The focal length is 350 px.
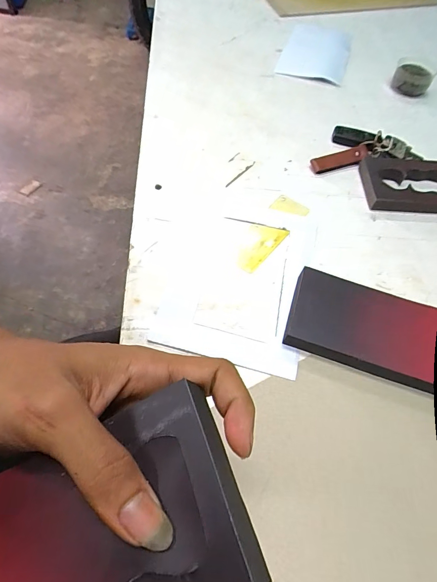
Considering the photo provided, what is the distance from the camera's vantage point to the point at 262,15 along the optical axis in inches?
25.58

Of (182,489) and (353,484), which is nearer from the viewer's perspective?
(182,489)

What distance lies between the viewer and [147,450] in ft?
0.480

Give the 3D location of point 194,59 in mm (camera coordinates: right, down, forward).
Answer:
(-41, -393, 598)

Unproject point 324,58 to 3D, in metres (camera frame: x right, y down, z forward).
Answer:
(0.173, -0.380, 0.577)

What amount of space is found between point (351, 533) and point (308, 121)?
1.620 feet

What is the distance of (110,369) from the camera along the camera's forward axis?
0.530 feet

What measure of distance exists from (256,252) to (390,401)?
0.192 metres

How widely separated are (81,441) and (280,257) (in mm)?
293

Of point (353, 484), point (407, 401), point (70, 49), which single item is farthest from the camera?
point (70, 49)

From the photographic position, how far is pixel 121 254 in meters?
1.218

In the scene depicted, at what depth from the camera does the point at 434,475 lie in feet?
0.908

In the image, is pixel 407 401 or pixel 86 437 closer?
pixel 86 437

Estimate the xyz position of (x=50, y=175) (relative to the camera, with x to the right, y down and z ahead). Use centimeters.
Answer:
(-68.9, -47.3, 144.6)

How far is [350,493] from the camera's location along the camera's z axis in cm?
26.7

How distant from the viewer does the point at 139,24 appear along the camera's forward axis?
1.786 meters

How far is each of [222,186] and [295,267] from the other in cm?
14.4

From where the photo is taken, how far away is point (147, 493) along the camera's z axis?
13.6 cm

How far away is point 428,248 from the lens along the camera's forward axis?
0.402m

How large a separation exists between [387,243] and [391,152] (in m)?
0.141

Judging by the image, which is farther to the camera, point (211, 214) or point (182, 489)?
point (211, 214)

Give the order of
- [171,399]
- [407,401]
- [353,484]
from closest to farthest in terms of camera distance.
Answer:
[171,399] → [353,484] → [407,401]

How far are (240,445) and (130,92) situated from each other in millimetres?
1914
